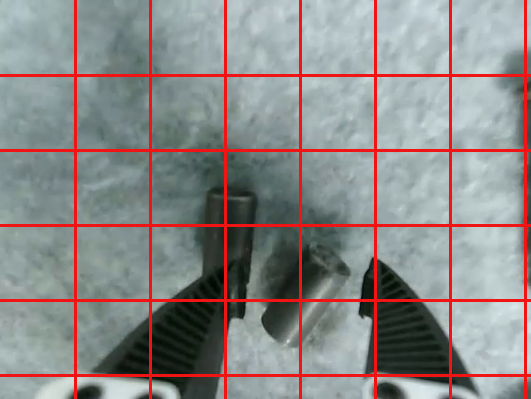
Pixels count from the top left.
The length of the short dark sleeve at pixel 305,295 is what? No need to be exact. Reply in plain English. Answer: Measured end to end, the short dark sleeve at pixel 305,295 is approximately 0.04 m.
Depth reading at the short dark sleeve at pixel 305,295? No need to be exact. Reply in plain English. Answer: Seen from the camera, the short dark sleeve at pixel 305,295 lies at a depth of 0.13 m.
